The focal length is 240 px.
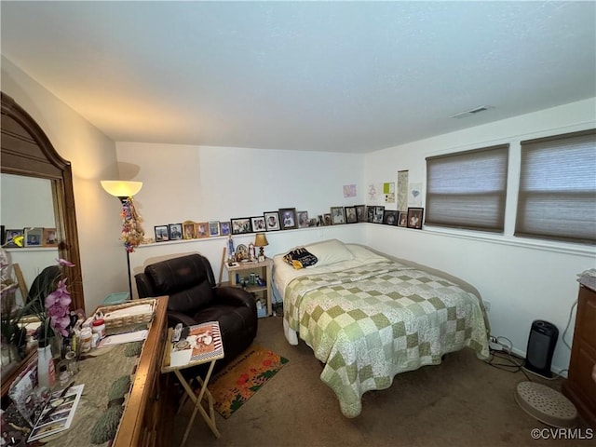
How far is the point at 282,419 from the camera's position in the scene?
71.2 inches

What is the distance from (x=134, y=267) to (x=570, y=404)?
4242mm

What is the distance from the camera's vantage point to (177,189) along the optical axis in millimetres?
3133

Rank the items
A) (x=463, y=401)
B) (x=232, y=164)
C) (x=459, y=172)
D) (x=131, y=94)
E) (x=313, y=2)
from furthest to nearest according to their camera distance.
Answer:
1. (x=232, y=164)
2. (x=459, y=172)
3. (x=463, y=401)
4. (x=131, y=94)
5. (x=313, y=2)

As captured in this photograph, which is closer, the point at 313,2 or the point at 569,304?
the point at 313,2

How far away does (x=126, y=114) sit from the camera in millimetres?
1917

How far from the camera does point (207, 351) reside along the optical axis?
1.50 meters

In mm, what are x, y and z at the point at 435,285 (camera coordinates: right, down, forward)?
(1357, 612, 2383)

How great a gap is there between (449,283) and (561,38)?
6.49 ft

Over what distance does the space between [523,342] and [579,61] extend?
7.82 ft

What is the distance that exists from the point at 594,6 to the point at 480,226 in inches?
82.3

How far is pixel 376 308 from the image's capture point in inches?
80.2

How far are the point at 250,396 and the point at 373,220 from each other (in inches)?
120

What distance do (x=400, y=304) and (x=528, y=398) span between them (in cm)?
111

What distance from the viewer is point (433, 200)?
3102 millimetres

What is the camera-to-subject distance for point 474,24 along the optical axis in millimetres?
1002

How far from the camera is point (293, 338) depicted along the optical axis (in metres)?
2.58

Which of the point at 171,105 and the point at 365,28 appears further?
the point at 171,105

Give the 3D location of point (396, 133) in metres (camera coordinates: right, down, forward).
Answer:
(1.14, -1.05, 2.80)

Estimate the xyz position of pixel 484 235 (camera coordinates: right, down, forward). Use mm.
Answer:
(2001, 125, 2584)

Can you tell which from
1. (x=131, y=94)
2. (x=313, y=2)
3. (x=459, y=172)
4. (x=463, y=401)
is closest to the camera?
(x=313, y=2)

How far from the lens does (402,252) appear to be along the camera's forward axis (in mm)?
3553

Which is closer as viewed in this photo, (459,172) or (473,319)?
(473,319)
